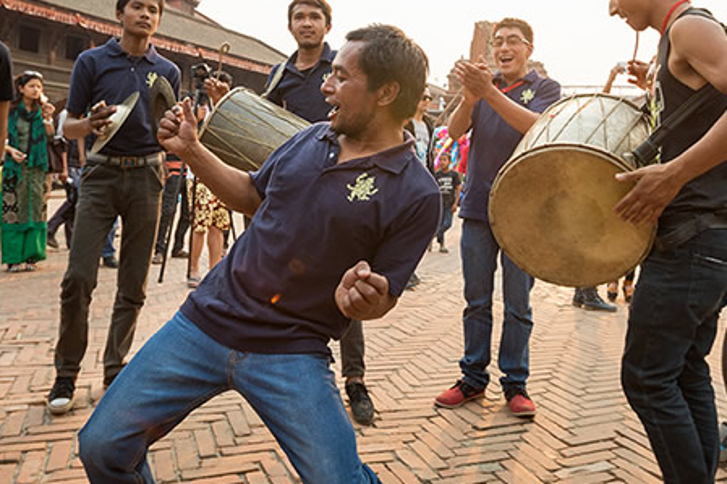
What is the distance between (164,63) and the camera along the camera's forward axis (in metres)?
4.73

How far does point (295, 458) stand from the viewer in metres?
2.38

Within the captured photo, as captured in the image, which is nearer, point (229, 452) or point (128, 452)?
point (128, 452)

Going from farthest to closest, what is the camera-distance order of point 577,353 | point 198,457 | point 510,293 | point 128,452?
point 577,353, point 510,293, point 198,457, point 128,452

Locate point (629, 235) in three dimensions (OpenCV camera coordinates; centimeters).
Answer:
(98, -3, 251)

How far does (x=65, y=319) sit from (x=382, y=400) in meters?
1.89

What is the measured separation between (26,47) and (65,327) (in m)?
21.8

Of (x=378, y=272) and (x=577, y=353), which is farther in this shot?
(x=577, y=353)

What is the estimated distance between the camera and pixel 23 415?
3.88m

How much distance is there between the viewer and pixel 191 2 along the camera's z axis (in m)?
36.5

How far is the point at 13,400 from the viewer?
4068mm

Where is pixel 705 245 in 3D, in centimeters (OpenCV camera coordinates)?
(123, 0, 246)

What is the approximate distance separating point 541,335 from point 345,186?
167 inches

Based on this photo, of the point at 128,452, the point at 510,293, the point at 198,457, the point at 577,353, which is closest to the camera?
the point at 128,452

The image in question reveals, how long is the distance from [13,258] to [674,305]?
7.54 metres

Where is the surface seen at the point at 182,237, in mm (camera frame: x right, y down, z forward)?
(-2352, -104, 9068)

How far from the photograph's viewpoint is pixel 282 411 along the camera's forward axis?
7.79 feet

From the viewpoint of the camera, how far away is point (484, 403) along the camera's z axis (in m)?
4.34

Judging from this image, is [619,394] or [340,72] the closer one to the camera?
[340,72]

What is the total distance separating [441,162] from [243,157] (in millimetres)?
7538

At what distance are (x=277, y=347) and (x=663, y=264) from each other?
1.41m

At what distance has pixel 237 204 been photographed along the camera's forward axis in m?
2.91

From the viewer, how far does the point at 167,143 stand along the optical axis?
2.67m
